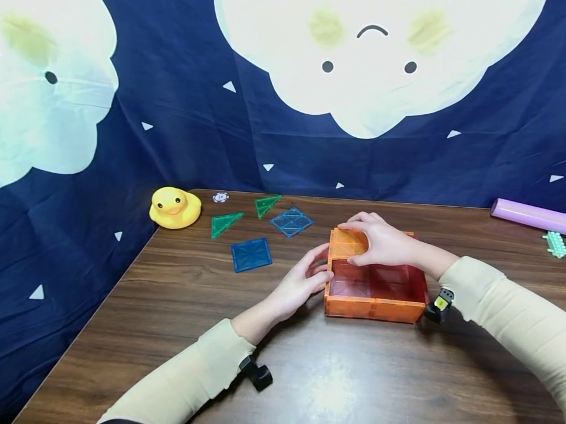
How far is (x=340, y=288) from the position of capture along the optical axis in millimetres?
519

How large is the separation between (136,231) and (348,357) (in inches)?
20.96

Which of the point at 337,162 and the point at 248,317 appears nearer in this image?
the point at 248,317

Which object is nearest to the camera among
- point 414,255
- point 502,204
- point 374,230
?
point 414,255

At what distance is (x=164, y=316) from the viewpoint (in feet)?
1.721

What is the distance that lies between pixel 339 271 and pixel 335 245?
0.081m

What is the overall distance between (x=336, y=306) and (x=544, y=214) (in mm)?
523

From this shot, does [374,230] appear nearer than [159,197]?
Yes

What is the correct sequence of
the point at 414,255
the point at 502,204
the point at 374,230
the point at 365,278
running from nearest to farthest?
the point at 414,255
the point at 374,230
the point at 365,278
the point at 502,204

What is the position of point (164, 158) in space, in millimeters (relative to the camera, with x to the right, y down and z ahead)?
(-274, -141, 701)

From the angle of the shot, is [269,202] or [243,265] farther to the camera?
[269,202]

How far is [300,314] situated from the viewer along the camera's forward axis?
493mm

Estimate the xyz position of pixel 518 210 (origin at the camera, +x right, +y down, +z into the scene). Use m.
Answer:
(0.533, -0.004, 0.558)

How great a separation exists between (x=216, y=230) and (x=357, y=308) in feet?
1.227

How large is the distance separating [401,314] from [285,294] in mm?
196

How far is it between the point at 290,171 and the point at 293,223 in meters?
0.137

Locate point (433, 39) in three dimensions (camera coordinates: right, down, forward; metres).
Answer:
(0.222, -0.285, 0.383)

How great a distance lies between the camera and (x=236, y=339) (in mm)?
394

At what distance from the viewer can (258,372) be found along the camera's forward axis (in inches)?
15.99

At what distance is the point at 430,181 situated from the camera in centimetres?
61.6

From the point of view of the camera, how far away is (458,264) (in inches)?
13.65

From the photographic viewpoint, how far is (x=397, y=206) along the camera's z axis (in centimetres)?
68.1

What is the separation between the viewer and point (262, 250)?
1.972 ft
